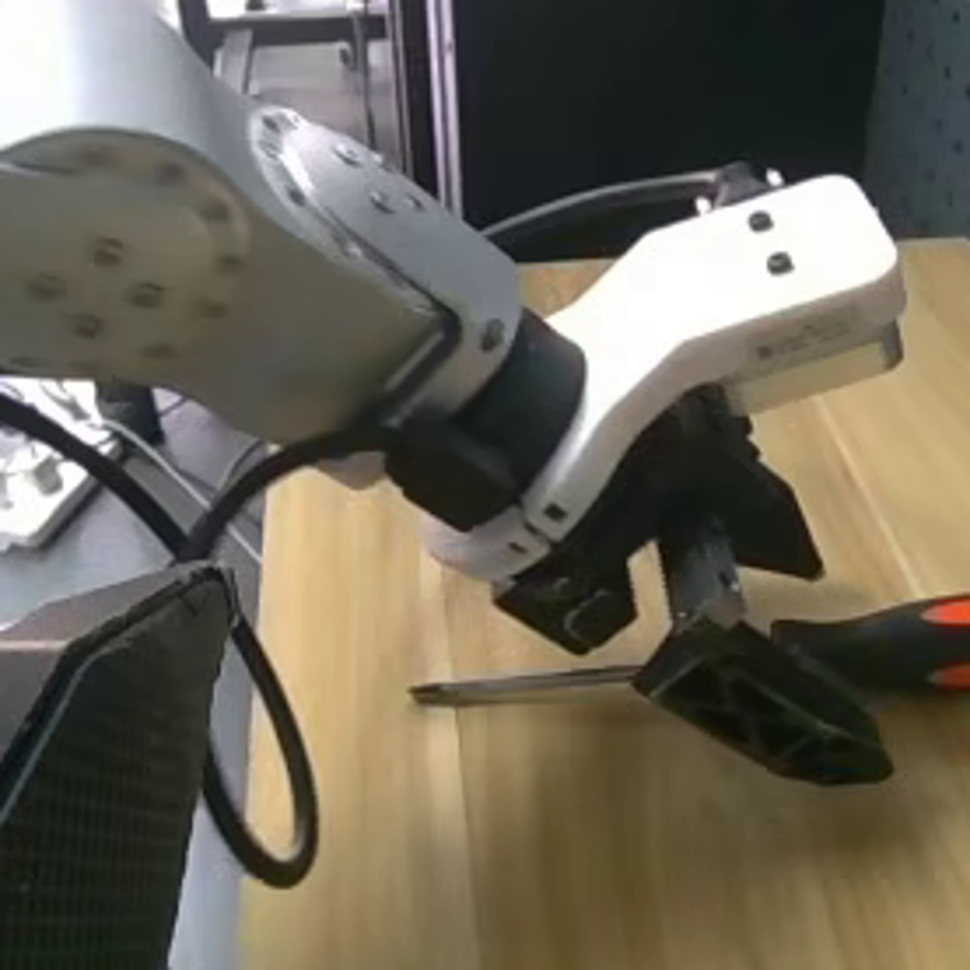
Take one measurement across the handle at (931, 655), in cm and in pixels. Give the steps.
Actual size ≈ 2.2 cm
Endpoints: (931, 600), (931, 688)
Size in pixels = 688 − 600 = 88 px
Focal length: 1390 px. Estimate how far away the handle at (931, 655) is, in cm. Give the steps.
Depth = focal length × actual size ÷ size in pixels = 1390 × 2.2 ÷ 88 = 34.8 cm
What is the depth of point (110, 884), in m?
0.080
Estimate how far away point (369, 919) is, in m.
0.311
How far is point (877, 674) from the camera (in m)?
0.357
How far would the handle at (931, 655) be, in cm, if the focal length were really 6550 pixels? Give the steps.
Depth = focal length × actual size ÷ size in pixels = 6550 × 2.2 ÷ 88 = 163.8 cm
